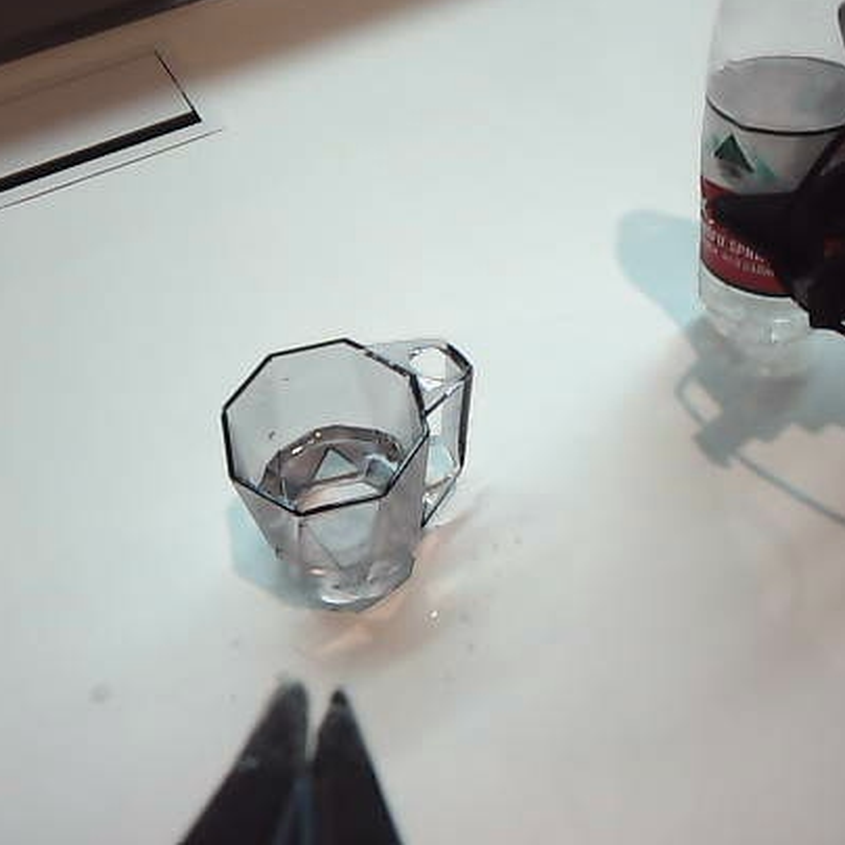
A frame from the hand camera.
So is the bottle left of the fingers, or right of them?
right
Find the distance between the bottle and the camera. I need it in millimeters.
377
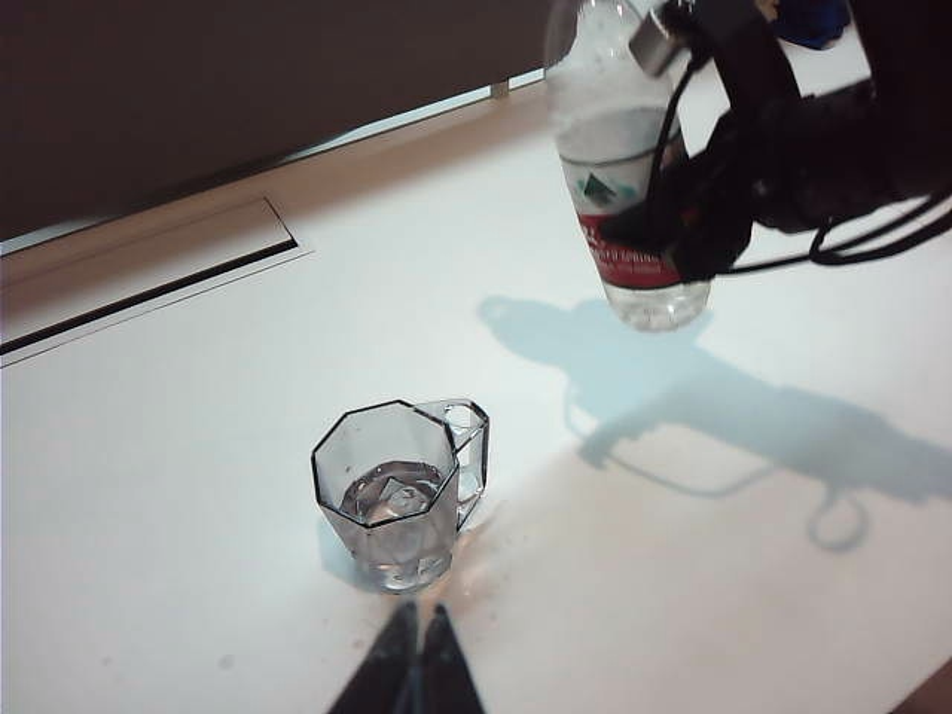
So is the bottle near column 606, row 104 left of the fingers, or right of them?
right
Find the distance between the bottle near column 606, row 104 and the camera. I need it in millimeters.
335
